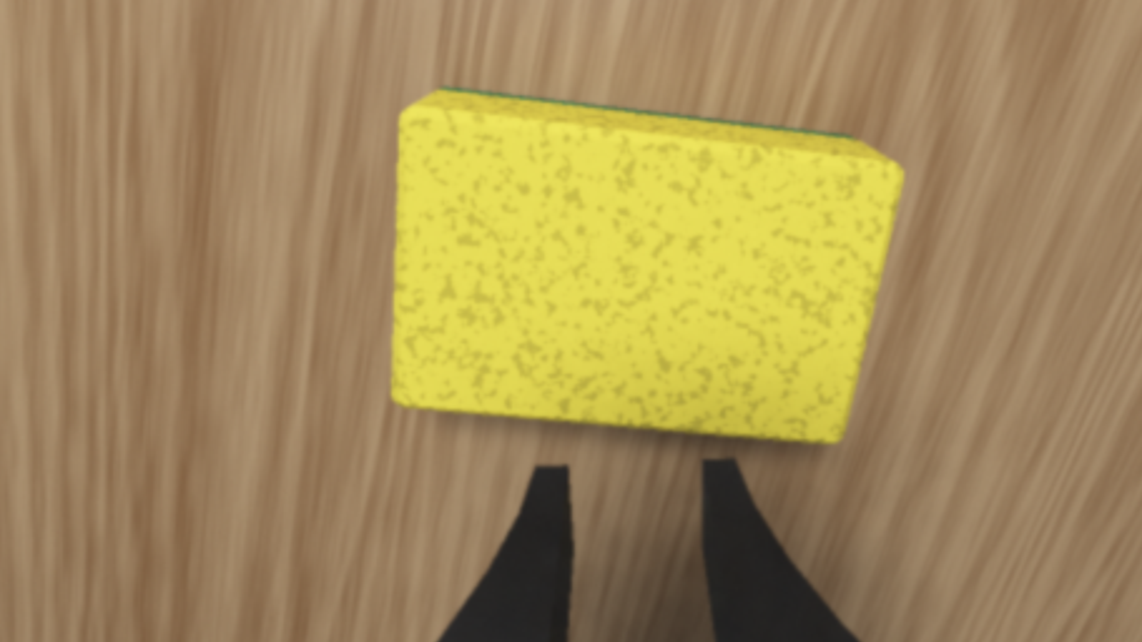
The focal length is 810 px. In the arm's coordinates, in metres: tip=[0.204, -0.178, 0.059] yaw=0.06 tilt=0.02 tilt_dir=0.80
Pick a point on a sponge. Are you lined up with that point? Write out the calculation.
Sponge: at (633, 267)
Where the gripper would land: (623, 288)
Error right in the picture ≈ 0.002 m
Error up in the picture ≈ 0.005 m
Picture right, in the arm's axes = (cos(yaw), sin(yaw)) = (cos(0.06), sin(0.06)) = (0.998, 0.060)
Picture up, in the arm's axes = (-sin(yaw), cos(yaw)) = (-0.060, 0.998)
Move = error right · picture right + error up · picture up = 0.002 · (0.998, 0.060) + 0.005 · (-0.060, 0.998) = (0.002, 0.005) m
Target = tip + move = (0.204, -0.178) + (0.002, 0.005) = (0.206, -0.173) m
Length of the move = √(0.002² + 0.005²) = 0.005 m
Lined up (within 0.02 m)? 0.005 < 0.02, so yes
